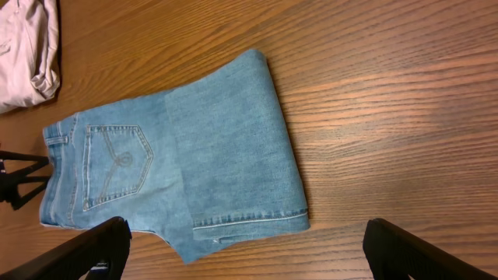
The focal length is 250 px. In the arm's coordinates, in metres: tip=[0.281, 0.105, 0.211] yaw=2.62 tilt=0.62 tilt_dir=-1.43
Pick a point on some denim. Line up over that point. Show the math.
Denim: at (172, 159)
Where the gripper would land: (323, 177)
Gap right in the image ~ -0.216 m
Gap up in the image ~ 0.017 m
Image right, in the arm's axes = (cos(yaw), sin(yaw)) = (cos(2.62), sin(2.62)) = (-0.867, 0.498)
Image up, in the arm's axes = (-sin(yaw), cos(yaw)) = (-0.498, -0.867)
Move = gap right * image right + gap up * image up = -0.216 * (-0.867, 0.498) + 0.017 * (-0.498, -0.867) = (0.179, -0.122) m
Target = tip + move = (0.281, 0.105) + (0.179, -0.122) = (0.460, -0.017) m
Distance to move = sqrt(0.179**2 + (-0.122)**2) = 0.217 m
Already lined up (within 0.02 m)? 0.217 >= 0.02, so no
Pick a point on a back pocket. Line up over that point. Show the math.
Back pocket: at (118, 151)
Where the gripper would land: (323, 177)
Gap right in the image ~ -0.332 m
Gap up in the image ~ 0.027 m
Image right, in the arm's axes = (cos(yaw), sin(yaw)) = (cos(2.62), sin(2.62)) = (-0.867, 0.498)
Image up, in the arm's axes = (-sin(yaw), cos(yaw)) = (-0.498, -0.867)
Move = gap right * image right + gap up * image up = -0.332 * (-0.867, 0.498) + 0.027 * (-0.498, -0.867) = (0.274, -0.189) m
Target = tip + move = (0.281, 0.105) + (0.274, -0.189) = (0.555, -0.084) m
Distance to move = sqrt(0.274**2 + (-0.189)**2) = 0.333 m
Already lined up (within 0.02 m)? 0.333 >= 0.02, so no
